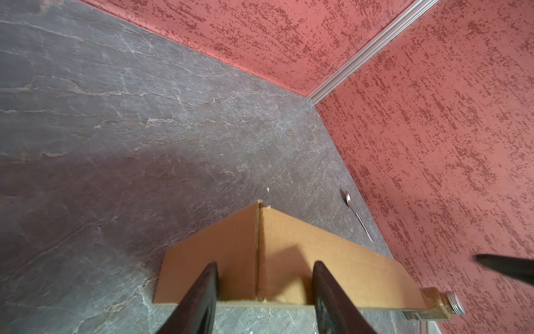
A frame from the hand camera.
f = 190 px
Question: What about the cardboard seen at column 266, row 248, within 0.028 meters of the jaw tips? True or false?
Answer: true

